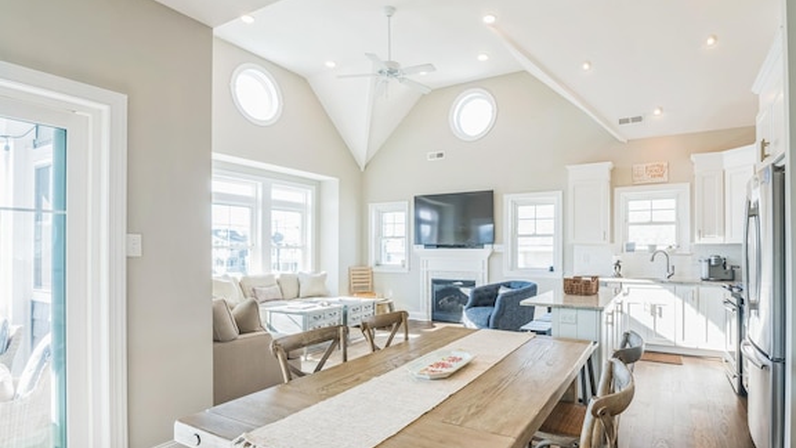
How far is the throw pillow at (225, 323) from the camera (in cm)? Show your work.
Edge pixels: (223, 299), (225, 342)
Actual size ~ 31.5 cm
Size in pixels = sqrt((225 - 223)**2 + (342 - 299)**2) = 43 px
Focal length ~ 410 px
Distance from the camera = focal length * actual size / size in pixels = 410 * 31.5 / 43 = 300.3 cm
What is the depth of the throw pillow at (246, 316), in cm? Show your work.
Edge pixels: (244, 300), (252, 333)
Actual size ~ 27.7 cm
Size in pixels = sqrt((252 - 244)**2 + (333 - 300)**2) = 34 px
Distance from the camera = focal length * actual size / size in pixels = 410 * 27.7 / 34 = 334.0 cm
